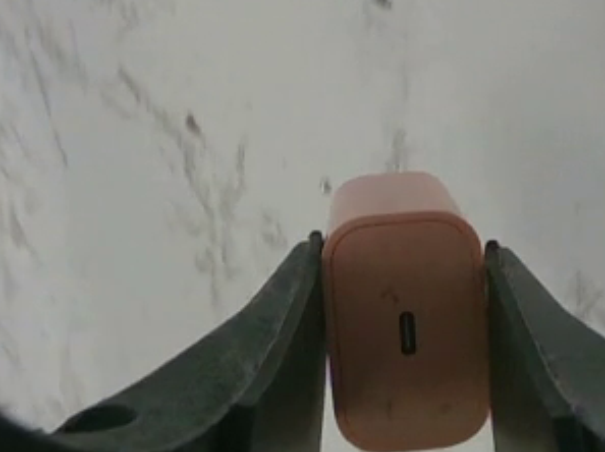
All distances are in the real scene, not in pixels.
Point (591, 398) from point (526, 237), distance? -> Around 196 mm.
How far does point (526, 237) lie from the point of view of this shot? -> Around 266 mm.
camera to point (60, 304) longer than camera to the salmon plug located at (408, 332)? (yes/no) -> Yes.
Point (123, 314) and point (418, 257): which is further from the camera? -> Point (123, 314).
